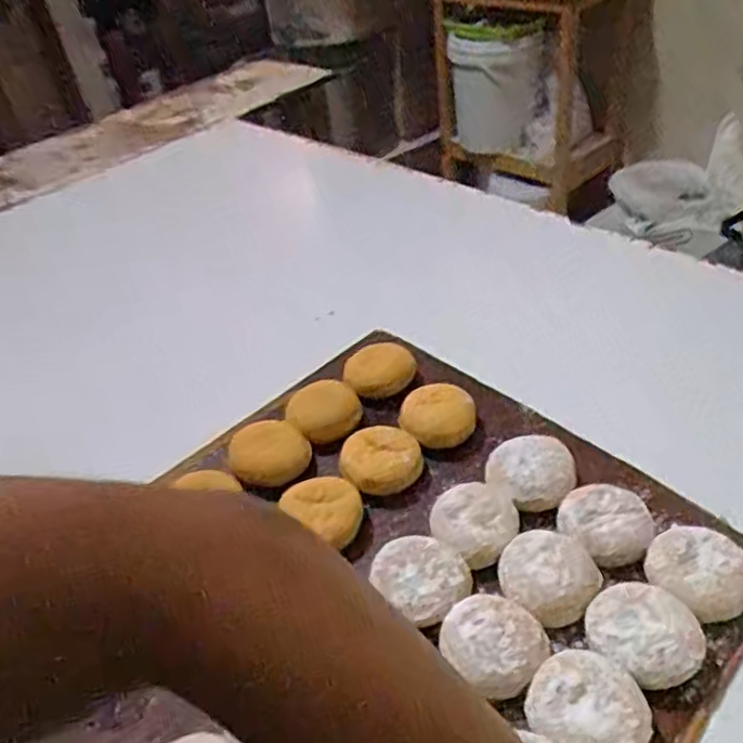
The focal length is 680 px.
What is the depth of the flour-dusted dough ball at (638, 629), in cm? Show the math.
Opposite edges: (598, 593), (697, 672)
Actual span ≈ 10.8 cm
Span in the image = √((697 - 598)² + (672 - 593)²) = 127 px
Depth = focal length × actual span / span in the image = 680 × 10.8 / 127 = 57.8 cm
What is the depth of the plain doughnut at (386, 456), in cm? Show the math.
Opposite edges: (338, 461), (424, 461)
Actual span ≈ 9.7 cm
Span in the image = 424 - 338 = 86 px
Depth = focal length × actual span / span in the image = 680 × 9.7 / 86 = 76.7 cm
